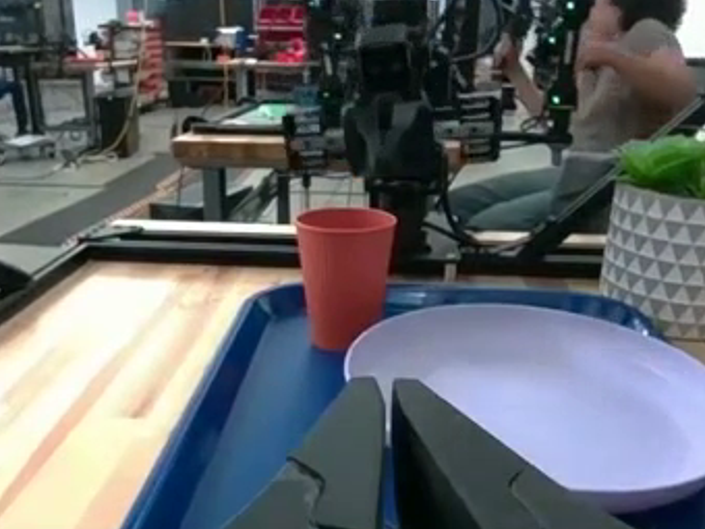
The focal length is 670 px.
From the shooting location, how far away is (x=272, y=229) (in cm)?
86.8

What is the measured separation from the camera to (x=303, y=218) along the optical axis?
0.550 metres

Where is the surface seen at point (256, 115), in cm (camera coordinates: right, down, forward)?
(-31.2, -48.0, 218.6)

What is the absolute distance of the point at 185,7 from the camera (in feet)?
16.716

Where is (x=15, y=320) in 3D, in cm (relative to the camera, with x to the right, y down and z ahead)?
(-30.4, 5.1, 59.6)

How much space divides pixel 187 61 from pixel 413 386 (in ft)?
18.086

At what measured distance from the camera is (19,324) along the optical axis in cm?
59.0

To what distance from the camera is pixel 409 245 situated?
0.742 m

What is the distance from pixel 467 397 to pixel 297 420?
0.124m

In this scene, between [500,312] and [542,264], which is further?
[542,264]

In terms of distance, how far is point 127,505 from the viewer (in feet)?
1.197

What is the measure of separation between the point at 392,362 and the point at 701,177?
1.014 feet

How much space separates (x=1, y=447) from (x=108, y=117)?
5.349m

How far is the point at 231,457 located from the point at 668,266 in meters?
0.398

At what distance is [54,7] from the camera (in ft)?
16.944

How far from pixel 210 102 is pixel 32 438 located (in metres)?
5.220

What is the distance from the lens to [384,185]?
2.383 ft

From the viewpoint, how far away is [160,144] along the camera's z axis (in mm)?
5531

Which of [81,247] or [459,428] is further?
[81,247]

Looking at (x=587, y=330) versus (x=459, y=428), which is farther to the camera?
(x=587, y=330)

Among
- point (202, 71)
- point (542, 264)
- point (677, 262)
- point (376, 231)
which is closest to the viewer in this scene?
point (376, 231)

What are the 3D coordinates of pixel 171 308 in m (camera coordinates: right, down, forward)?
(-0.173, 0.042, 0.636)

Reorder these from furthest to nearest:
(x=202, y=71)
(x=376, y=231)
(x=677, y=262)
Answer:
1. (x=202, y=71)
2. (x=677, y=262)
3. (x=376, y=231)
